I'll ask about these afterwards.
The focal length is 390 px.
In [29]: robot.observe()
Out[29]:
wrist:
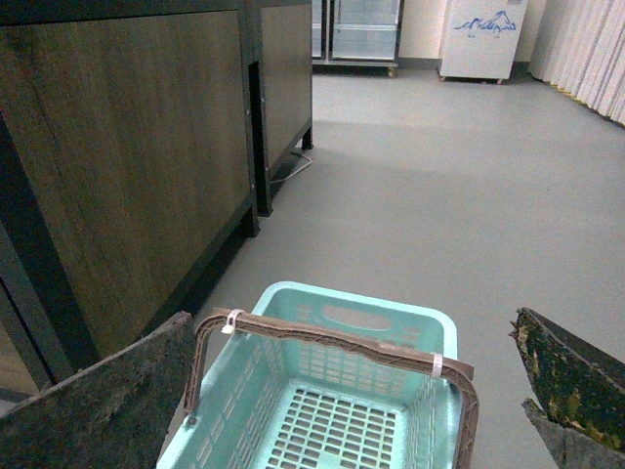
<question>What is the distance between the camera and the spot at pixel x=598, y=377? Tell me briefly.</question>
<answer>Looks like 7.4 centimeters.</answer>
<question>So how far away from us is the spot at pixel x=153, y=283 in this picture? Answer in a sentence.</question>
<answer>I'd say 62.7 centimeters.</answer>
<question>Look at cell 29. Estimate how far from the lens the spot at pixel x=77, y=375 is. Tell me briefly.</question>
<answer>7.0 centimeters or so.</answer>
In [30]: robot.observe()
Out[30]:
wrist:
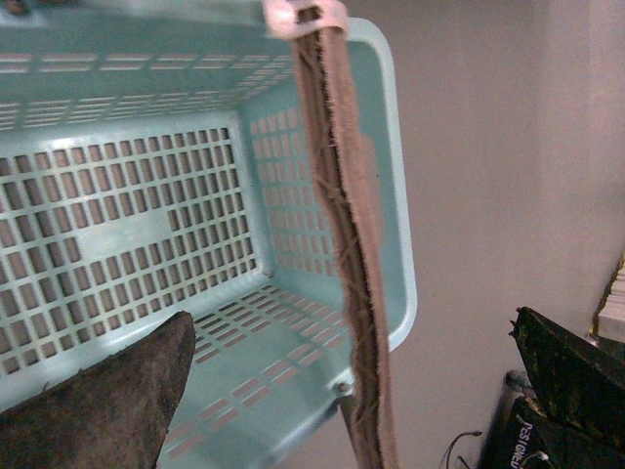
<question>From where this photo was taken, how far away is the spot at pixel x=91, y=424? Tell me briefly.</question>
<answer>6.1 centimeters from the camera.</answer>
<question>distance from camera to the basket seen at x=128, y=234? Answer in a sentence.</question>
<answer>It's roughly 37.3 centimeters from the lens.</answer>
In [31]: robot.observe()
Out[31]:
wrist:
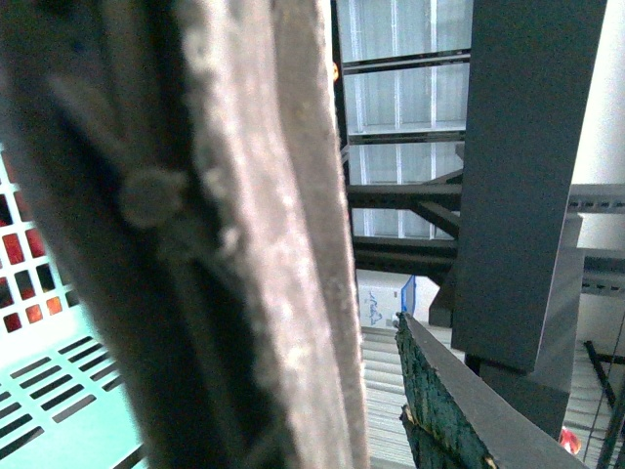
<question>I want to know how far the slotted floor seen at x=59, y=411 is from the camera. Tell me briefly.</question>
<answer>Maybe 25.0 centimeters.</answer>
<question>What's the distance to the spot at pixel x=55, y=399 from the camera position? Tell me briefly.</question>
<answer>Around 25.8 centimeters.</answer>
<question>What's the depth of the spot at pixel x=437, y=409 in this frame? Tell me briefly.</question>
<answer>About 8.0 centimeters.</answer>
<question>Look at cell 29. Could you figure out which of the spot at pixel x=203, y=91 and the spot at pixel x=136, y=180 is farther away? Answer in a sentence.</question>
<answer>The spot at pixel x=203, y=91 is the farther one.</answer>
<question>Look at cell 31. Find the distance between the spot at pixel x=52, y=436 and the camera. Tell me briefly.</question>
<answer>23.5 centimeters or so.</answer>
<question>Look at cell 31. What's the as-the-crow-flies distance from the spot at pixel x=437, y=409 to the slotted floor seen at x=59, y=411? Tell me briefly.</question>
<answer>About 26.6 centimeters, straight-line.</answer>
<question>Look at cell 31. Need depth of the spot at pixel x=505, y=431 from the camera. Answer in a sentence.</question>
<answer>Its depth is about 6.4 centimeters.</answer>
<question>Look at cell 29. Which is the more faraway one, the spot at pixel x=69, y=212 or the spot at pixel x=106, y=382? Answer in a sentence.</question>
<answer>The spot at pixel x=69, y=212 lies farther out.</answer>
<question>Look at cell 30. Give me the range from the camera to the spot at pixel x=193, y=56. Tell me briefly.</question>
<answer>Roughly 23.7 centimeters.</answer>
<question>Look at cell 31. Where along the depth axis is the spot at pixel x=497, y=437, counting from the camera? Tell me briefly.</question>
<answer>About 6.4 centimeters from the camera.</answer>
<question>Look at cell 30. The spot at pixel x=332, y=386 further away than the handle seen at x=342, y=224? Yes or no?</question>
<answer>yes</answer>
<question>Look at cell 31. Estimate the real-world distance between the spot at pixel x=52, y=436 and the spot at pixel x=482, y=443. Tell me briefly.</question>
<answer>roughly 26.6 centimeters</answer>
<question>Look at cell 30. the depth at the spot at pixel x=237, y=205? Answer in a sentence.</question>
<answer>Its depth is about 45.0 centimeters.</answer>
